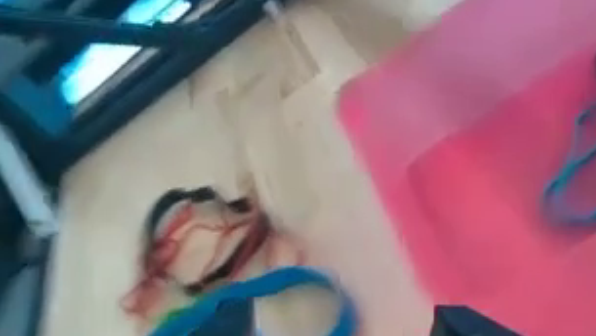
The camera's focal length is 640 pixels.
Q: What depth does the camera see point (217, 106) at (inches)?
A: approximately 24.3 inches
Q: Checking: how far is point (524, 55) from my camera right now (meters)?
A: approximately 0.380 meters
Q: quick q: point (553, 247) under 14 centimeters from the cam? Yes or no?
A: no
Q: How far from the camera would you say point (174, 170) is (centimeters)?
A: approximately 57.8 centimeters
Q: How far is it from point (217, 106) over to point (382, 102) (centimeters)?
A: approximately 27.3 centimeters
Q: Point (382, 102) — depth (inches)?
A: approximately 14.9 inches
